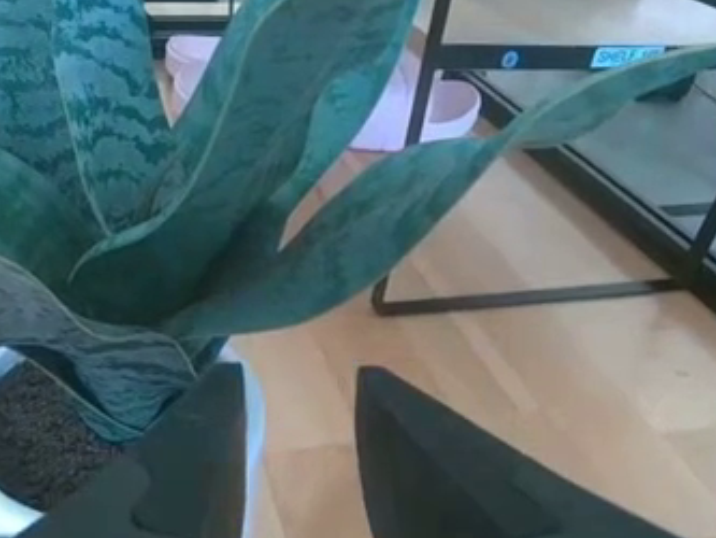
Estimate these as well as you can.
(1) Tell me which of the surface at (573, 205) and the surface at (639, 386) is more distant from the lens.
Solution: The surface at (573, 205)
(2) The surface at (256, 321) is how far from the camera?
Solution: Approximately 13.9cm
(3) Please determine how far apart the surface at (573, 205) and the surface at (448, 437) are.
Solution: Approximately 47.1cm
